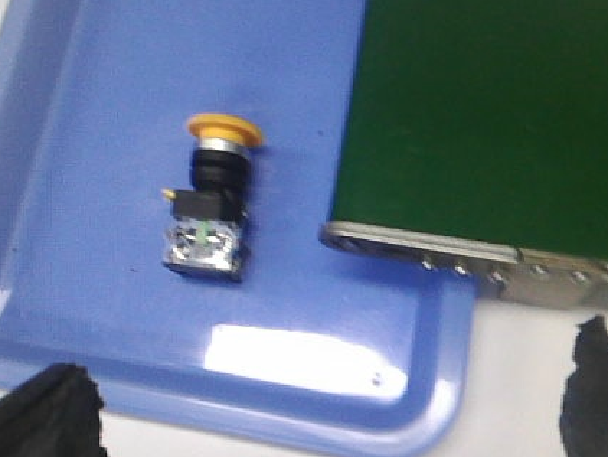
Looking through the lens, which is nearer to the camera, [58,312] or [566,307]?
[566,307]

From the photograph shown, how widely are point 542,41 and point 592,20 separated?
2.3 cm

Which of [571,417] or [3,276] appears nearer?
[571,417]

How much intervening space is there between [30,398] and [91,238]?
0.294 meters

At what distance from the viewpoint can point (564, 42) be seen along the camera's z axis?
0.303 meters

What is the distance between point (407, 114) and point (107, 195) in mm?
172

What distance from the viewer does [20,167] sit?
1.276ft

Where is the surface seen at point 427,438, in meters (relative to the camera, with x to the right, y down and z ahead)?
(0.052, 0.089, 0.297)

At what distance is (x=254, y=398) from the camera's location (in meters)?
0.323

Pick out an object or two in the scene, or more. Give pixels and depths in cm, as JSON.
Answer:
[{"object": "conveyor belt", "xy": [575, 101], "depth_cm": 29.4}, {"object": "blue tray", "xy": [43, 101], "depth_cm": 40.1}]

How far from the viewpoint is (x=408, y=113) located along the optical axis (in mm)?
303

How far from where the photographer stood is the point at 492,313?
0.337 m

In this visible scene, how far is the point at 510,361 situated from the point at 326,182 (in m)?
0.128

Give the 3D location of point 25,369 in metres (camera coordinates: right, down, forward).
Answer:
(-0.129, 0.066, 0.335)

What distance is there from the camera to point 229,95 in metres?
0.392

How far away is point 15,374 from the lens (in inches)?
13.14

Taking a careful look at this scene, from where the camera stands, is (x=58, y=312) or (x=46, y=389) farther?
(x=58, y=312)

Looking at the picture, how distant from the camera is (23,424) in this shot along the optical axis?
0.290 feet
